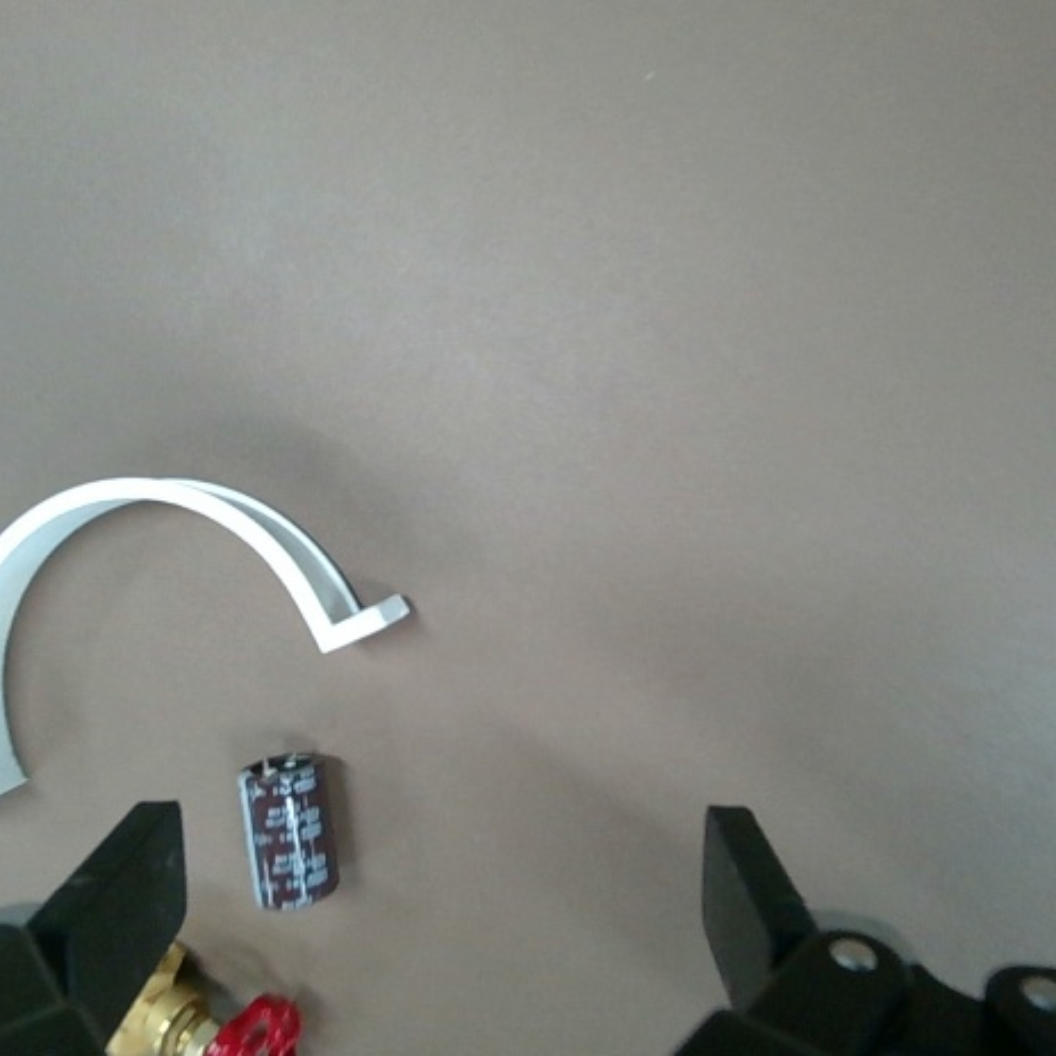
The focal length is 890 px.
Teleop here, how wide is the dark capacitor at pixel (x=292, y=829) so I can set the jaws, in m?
0.028
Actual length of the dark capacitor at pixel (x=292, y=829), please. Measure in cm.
5.2
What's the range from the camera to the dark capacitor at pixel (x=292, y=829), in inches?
11.8
